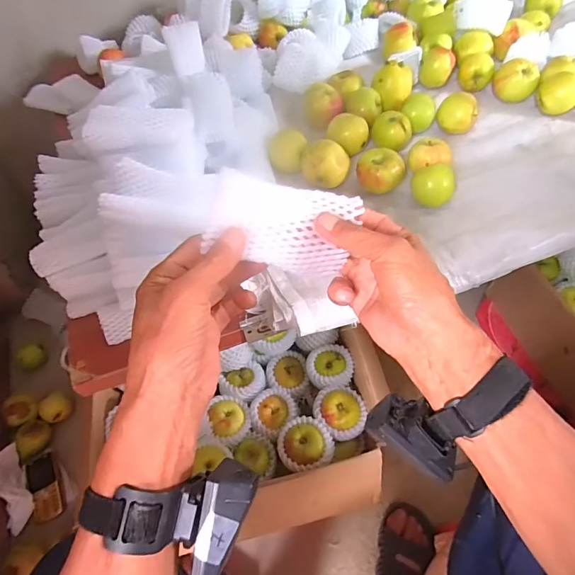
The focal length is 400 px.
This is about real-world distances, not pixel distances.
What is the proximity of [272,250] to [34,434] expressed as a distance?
0.733 metres

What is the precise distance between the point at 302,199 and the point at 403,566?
618 mm

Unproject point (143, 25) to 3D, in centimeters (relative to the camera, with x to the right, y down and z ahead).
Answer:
(-29.4, -53.6, 82.7)

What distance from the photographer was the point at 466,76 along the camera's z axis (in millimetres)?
706

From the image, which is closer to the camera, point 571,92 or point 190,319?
point 190,319

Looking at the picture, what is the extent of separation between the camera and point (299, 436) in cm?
59.7

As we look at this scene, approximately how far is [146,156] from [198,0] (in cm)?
47.0

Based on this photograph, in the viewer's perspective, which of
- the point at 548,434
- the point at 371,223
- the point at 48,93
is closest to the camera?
the point at 548,434

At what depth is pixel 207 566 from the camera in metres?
0.260

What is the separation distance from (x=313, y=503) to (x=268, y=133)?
576mm

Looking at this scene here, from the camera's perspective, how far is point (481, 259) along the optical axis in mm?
518

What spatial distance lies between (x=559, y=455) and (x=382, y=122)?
0.513 m

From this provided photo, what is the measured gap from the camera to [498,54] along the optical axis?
741 millimetres

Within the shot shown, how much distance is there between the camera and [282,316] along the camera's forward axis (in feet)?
1.515

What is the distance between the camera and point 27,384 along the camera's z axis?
85.5 centimetres

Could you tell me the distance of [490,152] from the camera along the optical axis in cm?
64.7

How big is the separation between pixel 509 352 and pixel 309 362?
43.5 cm

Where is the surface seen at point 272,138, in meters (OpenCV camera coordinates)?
(-0.021, -0.217, 0.590)

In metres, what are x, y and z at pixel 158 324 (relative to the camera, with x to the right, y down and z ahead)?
(-0.083, 0.024, 0.262)

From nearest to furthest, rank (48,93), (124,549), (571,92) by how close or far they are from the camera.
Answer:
(124,549), (571,92), (48,93)

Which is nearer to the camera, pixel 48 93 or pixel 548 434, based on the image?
pixel 548 434

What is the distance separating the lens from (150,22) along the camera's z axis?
2.735 feet

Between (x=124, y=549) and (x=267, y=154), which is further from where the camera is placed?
(x=267, y=154)
